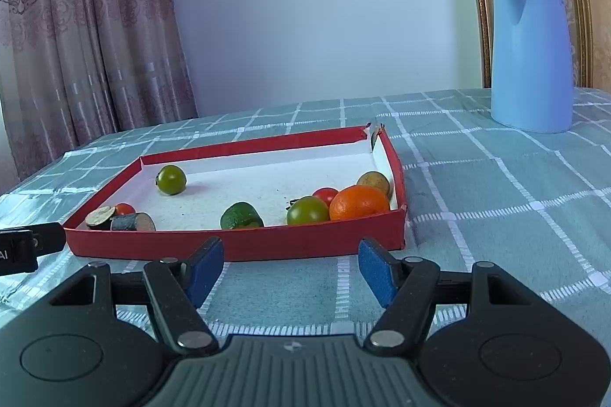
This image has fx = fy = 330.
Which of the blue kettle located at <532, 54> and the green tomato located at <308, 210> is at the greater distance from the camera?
The blue kettle is more distant.

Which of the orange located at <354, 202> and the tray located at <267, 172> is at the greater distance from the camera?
The tray is more distant.

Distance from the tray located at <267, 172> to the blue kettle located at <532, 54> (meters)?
Somewhere around 0.409 m.

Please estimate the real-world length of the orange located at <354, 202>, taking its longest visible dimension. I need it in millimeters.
It measures roughly 42 mm.

